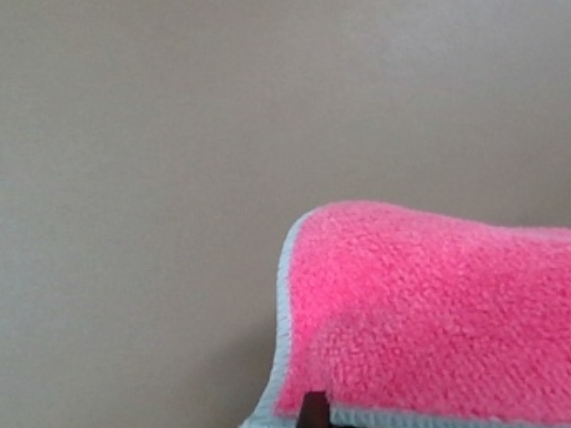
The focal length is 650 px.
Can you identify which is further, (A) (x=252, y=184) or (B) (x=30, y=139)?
(A) (x=252, y=184)

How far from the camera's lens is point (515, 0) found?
0.568m

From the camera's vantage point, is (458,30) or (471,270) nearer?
(471,270)

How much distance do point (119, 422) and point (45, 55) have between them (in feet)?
0.718

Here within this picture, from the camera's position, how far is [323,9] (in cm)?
48.6

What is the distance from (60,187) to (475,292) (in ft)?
0.934

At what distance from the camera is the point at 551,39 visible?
1.894 feet

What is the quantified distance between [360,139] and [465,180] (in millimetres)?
98

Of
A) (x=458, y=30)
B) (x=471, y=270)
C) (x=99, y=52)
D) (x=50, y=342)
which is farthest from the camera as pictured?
(x=458, y=30)

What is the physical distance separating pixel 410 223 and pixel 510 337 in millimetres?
50

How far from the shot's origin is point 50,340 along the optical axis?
378mm

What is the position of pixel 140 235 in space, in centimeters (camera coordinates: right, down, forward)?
(-8.6, 1.3, 40.6)

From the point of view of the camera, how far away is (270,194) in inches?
17.42

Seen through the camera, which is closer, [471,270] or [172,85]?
[471,270]

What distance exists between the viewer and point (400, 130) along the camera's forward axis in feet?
1.615

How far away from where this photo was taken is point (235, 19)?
45.6 cm

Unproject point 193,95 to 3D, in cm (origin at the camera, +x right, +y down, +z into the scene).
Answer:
(-5.9, -7.8, 43.5)

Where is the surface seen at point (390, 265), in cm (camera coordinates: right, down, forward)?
(3.1, 1.5, 18.7)

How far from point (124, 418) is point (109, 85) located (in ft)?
0.652

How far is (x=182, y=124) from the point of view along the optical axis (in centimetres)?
42.9

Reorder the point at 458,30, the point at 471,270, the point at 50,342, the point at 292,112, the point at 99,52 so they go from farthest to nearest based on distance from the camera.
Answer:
the point at 458,30
the point at 292,112
the point at 99,52
the point at 50,342
the point at 471,270

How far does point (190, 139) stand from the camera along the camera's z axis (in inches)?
16.87
